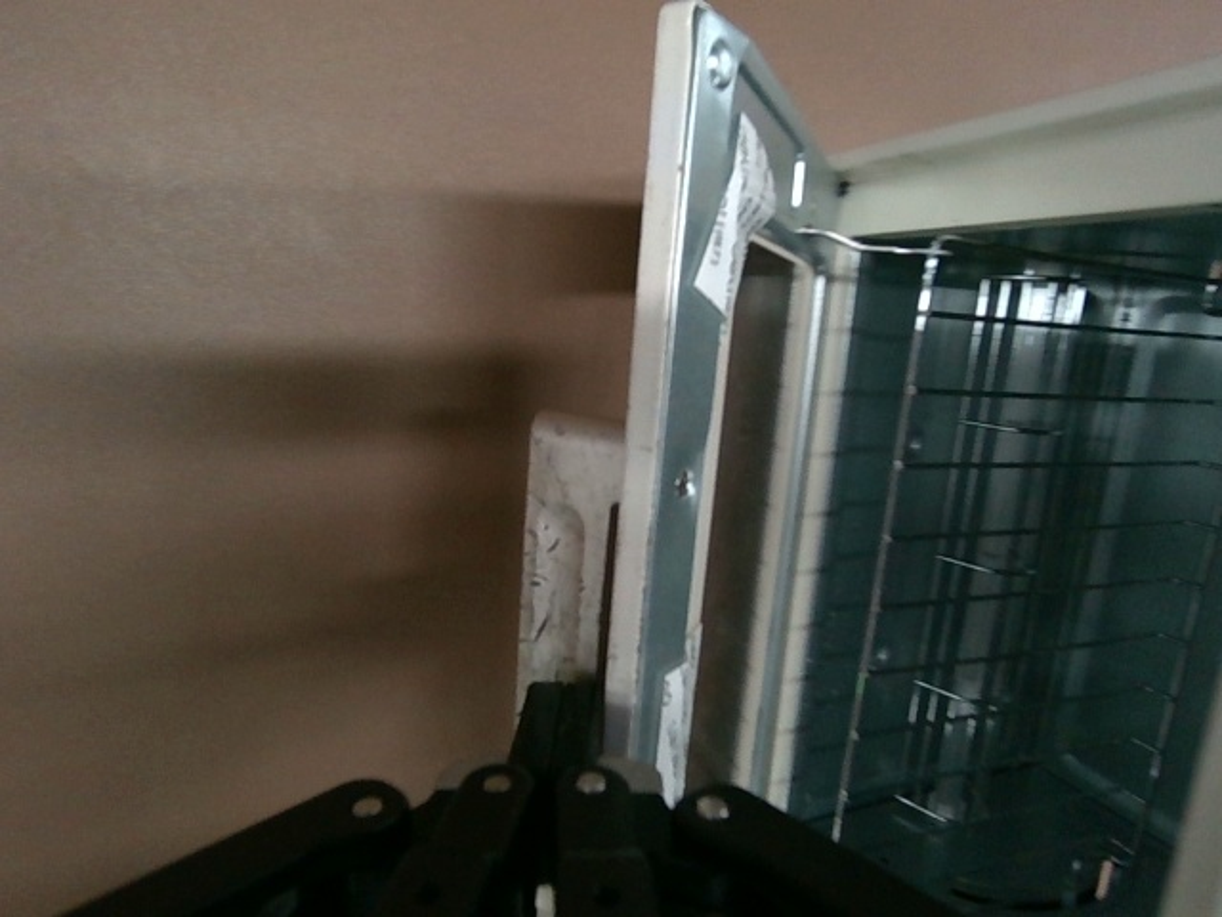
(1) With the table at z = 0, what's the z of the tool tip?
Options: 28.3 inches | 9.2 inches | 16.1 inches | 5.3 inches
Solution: 5.3 inches
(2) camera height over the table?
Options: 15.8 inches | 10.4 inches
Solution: 10.4 inches
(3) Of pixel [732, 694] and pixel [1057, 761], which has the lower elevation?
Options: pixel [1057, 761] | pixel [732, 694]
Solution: pixel [732, 694]
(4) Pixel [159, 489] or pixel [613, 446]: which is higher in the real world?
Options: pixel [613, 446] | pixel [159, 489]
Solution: pixel [613, 446]
